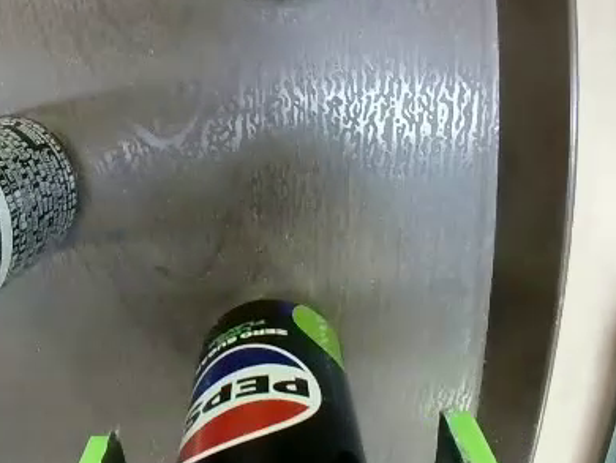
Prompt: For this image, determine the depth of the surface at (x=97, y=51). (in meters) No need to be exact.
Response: Approximately 0.18m

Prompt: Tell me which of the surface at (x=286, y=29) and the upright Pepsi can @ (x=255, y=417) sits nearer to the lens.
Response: The upright Pepsi can @ (x=255, y=417)

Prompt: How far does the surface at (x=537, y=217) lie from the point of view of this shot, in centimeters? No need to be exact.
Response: Approximately 19cm

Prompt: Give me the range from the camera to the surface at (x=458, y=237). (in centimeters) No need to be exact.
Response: Approximately 20cm

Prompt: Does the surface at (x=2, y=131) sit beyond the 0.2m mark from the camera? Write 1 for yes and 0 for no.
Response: 0

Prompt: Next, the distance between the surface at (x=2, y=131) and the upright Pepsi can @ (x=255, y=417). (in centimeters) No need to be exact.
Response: Approximately 11cm

